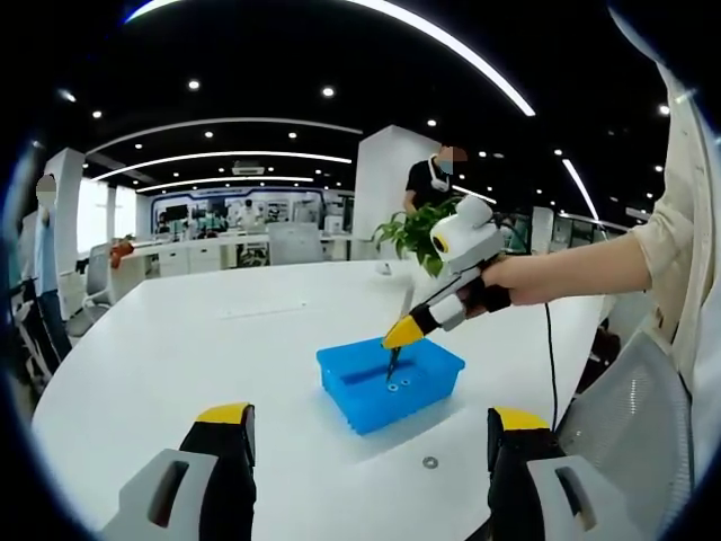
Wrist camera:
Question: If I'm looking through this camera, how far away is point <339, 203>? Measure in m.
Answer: about 4.859 meters

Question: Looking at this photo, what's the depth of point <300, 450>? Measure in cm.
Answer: about 20.0 centimeters

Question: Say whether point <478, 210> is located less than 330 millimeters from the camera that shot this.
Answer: yes

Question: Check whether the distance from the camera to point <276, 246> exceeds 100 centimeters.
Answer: yes

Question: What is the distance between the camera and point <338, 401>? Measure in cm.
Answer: about 25.7 centimeters

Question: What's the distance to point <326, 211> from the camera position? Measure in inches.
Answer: about 190.2 inches

